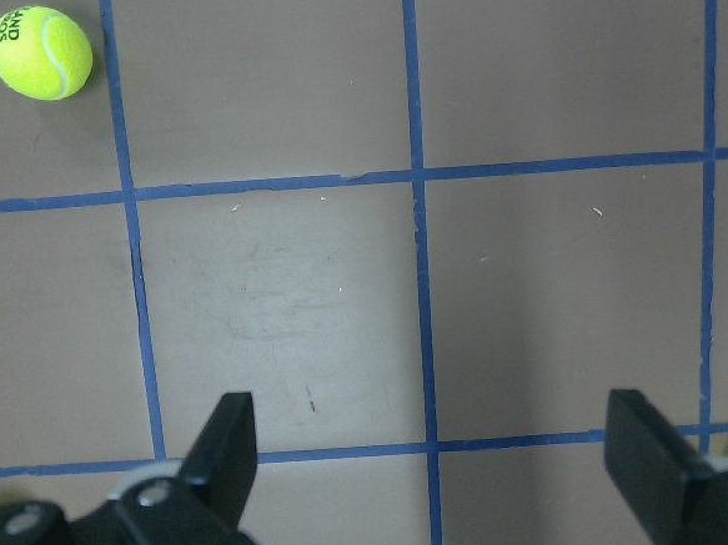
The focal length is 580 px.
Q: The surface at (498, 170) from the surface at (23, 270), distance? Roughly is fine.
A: 16 in
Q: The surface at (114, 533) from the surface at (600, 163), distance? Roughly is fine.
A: 18 in
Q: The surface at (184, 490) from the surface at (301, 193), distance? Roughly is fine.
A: 15 in
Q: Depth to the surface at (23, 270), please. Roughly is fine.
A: 20 in
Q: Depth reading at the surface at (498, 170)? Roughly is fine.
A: 19 in
